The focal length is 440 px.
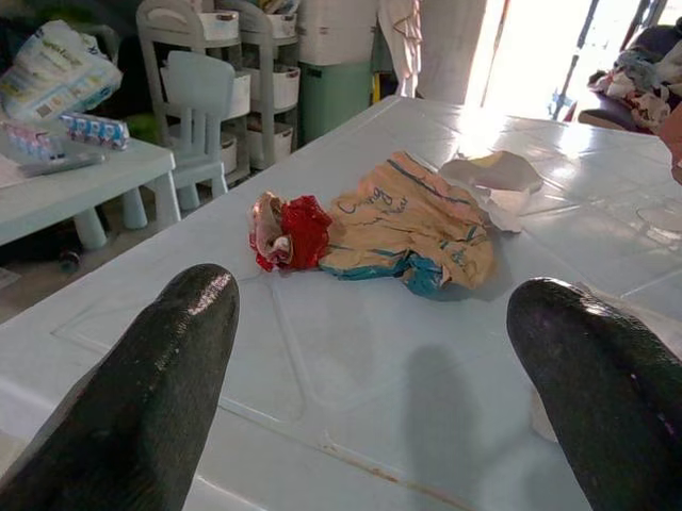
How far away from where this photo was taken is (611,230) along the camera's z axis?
0.386 meters

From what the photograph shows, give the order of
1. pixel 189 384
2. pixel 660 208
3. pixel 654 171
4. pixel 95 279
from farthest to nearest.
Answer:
pixel 654 171 > pixel 660 208 > pixel 95 279 > pixel 189 384

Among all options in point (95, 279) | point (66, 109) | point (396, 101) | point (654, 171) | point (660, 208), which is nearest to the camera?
point (95, 279)

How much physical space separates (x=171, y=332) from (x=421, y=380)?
0.172 m

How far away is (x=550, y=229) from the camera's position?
0.374 meters

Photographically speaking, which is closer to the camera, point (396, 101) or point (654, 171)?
point (654, 171)

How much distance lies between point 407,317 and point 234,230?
0.153 metres

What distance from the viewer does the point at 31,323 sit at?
0.233 m

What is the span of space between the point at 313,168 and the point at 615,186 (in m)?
0.338

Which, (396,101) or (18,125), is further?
(18,125)

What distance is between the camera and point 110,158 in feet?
3.644

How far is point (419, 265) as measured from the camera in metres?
0.256

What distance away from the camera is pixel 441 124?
668 mm

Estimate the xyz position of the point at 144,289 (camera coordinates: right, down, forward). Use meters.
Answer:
(-0.124, 0.021, 0.266)

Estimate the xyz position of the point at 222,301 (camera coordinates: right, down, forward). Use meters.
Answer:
(-0.026, 0.010, 0.091)

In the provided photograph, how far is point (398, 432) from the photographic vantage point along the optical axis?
19.4 centimetres

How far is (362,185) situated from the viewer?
1.112 feet

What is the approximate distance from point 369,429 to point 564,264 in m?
0.212

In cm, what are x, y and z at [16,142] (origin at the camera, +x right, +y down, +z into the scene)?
(-80.3, -27.6, 105.4)

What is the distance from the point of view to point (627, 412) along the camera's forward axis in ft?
0.212

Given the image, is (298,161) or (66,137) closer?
(298,161)

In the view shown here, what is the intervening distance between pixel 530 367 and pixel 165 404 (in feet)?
0.244
